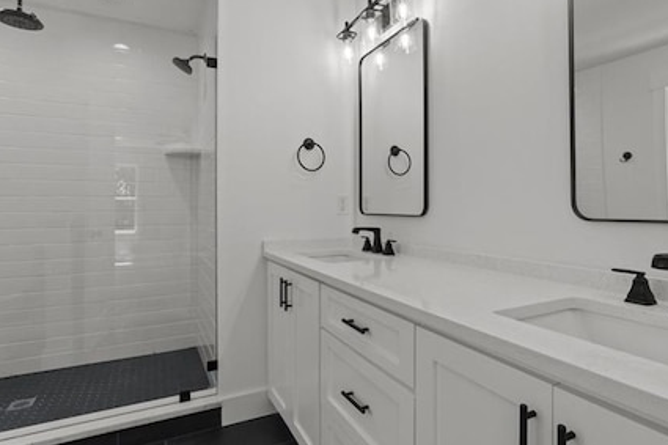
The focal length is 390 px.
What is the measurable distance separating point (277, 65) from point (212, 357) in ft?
5.52

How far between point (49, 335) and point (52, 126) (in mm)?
1368

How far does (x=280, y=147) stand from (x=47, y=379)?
1.99 m

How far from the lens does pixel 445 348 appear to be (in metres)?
0.87

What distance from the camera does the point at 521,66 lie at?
4.43 feet

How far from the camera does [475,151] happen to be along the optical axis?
61.7 inches

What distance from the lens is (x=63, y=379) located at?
8.08ft

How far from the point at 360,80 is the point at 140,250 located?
6.28 feet

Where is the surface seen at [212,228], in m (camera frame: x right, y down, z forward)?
(-0.67, 0.03, 2.19)

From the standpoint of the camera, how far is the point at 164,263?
2862 millimetres

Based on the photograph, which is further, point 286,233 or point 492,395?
point 286,233

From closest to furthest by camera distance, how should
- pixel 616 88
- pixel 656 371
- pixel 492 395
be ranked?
pixel 656 371, pixel 492 395, pixel 616 88

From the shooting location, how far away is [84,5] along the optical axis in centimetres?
251

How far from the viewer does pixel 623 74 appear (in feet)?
3.44

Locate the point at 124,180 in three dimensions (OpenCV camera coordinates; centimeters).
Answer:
(-145, -31, 276)

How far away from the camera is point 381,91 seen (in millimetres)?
2112

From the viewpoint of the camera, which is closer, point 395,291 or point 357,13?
point 395,291

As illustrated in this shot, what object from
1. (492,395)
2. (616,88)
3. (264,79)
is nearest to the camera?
(492,395)

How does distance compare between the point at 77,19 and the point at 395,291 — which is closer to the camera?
the point at 395,291

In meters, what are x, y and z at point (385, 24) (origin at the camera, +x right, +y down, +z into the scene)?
(0.27, -1.04, 1.96)

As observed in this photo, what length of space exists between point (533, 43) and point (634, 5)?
312mm

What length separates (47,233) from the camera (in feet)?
8.68

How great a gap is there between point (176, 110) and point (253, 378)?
6.17ft
